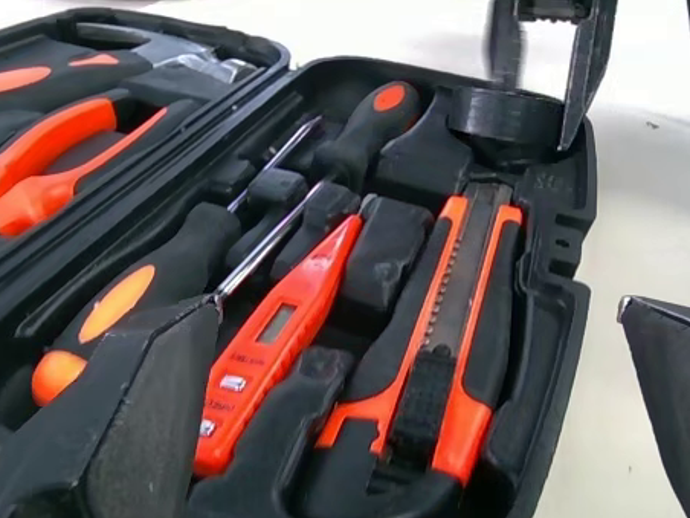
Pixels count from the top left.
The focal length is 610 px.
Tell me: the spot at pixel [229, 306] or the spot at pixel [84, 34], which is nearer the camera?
The spot at pixel [229, 306].
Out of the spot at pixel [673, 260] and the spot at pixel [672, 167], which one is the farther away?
The spot at pixel [672, 167].
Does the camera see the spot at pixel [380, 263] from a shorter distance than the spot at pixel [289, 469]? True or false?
False.
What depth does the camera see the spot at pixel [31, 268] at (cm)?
Approx. 17.3cm.
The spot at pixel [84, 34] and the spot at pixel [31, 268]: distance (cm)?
Approx. 21.2cm.
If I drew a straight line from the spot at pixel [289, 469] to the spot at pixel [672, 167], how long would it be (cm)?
Approx. 26.5cm.
